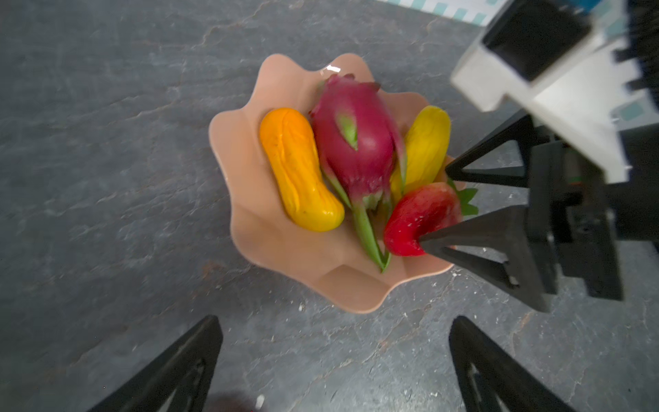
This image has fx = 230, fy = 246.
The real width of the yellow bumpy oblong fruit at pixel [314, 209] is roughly 4.3 cm.
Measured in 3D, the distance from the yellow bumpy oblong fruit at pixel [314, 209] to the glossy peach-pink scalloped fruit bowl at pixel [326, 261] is 4.7 cm.
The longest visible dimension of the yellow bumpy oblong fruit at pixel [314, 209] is 11.7 cm.
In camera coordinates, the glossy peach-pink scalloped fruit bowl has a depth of 21.6 cm.
